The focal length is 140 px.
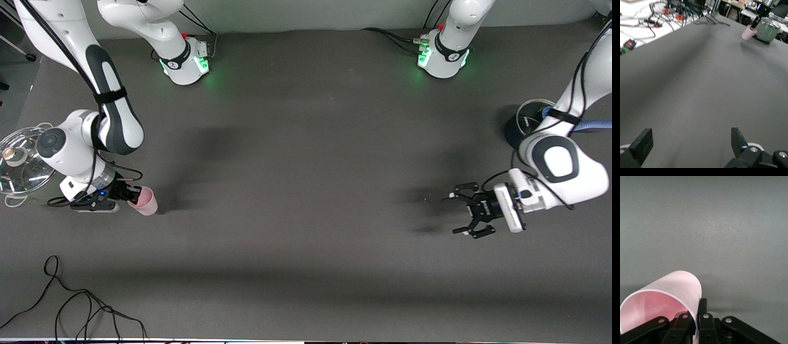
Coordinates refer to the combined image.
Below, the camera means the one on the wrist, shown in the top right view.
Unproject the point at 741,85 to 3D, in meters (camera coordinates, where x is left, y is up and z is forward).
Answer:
(-0.155, -0.007, 0.570)

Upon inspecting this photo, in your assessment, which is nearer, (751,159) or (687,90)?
(751,159)

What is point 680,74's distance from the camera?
499 millimetres

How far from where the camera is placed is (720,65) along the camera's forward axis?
0.648m

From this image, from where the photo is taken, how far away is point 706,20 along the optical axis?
1.164 meters

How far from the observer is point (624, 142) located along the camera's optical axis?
27.4cm

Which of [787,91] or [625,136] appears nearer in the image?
[625,136]

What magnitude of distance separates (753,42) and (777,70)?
1.248 feet

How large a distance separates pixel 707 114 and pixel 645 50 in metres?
0.370

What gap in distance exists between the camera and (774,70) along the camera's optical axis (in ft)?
2.648

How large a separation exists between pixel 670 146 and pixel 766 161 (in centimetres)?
24.5

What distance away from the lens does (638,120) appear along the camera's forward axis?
1.046ft

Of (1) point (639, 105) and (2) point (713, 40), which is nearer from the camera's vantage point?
(1) point (639, 105)

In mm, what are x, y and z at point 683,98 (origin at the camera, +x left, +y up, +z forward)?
(62, -45, 417)

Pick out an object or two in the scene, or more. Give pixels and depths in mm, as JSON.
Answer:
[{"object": "pink cup", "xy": [747, 33], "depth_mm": 1011}]

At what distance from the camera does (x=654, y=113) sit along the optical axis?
34.6 centimetres

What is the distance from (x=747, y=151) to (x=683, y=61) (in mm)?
510

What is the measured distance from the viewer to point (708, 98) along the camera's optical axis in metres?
0.450
